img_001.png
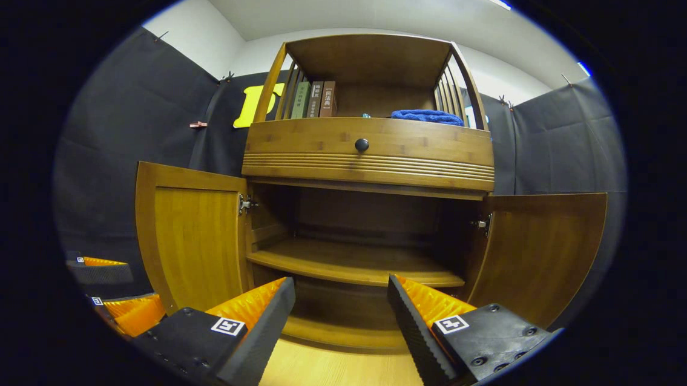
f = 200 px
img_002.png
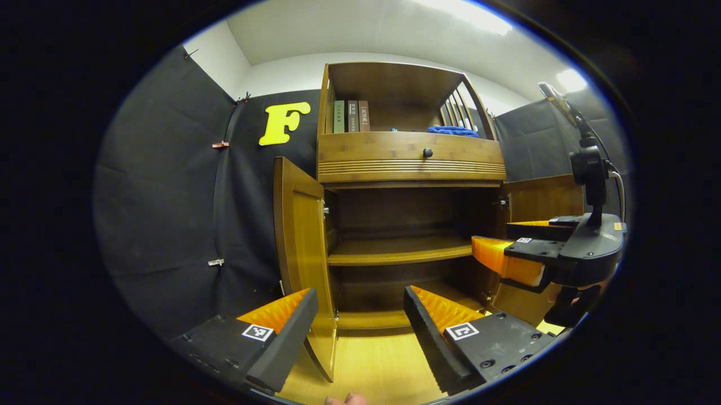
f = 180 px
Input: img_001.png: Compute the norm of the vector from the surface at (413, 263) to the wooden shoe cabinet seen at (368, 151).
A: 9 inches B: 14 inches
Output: B
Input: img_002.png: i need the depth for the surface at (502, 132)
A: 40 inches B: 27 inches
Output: A
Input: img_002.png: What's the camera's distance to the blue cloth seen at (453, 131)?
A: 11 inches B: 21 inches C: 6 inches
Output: B
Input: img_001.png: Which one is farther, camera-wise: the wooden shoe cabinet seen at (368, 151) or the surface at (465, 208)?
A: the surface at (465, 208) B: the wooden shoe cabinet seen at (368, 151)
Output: A
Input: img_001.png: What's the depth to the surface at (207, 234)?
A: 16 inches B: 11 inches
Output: B
